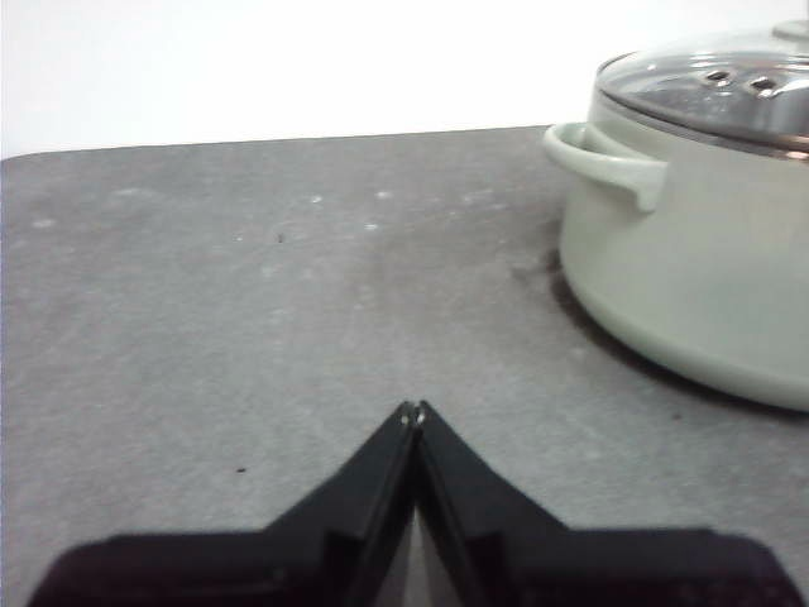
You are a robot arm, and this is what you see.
the pot at column 708, row 280 left or right of hand = right
the pot at column 708, row 280 along-axis offset from fingertips (mm) = 144
